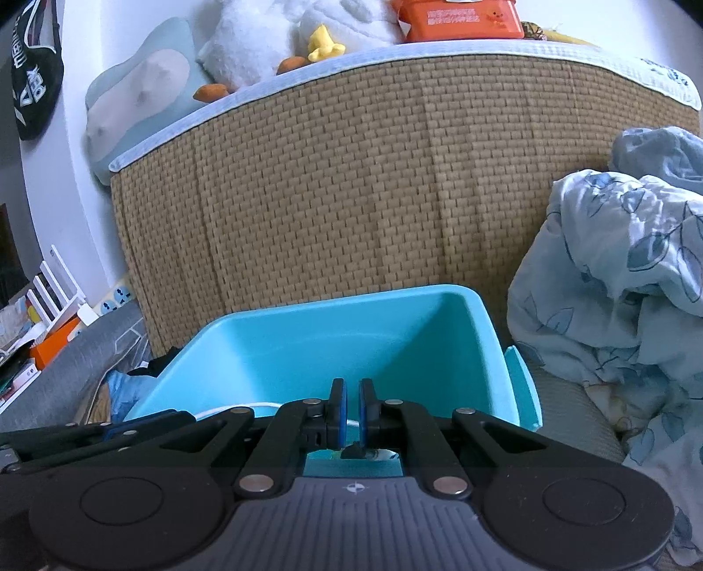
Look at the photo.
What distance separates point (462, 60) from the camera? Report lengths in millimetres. 317 mm
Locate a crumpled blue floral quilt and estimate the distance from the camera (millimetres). (624, 281), 177 mm
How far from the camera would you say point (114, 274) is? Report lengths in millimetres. 552 mm
